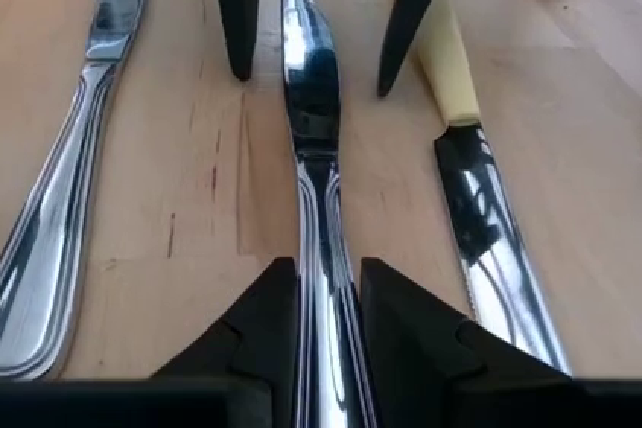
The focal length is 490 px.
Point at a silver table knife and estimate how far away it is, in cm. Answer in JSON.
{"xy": [498, 270], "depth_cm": 10.9}
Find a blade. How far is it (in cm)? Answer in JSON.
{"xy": [119, 6], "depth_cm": 17.0}
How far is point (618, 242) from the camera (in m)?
0.12
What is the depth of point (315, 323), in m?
0.10
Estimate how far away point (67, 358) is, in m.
0.10
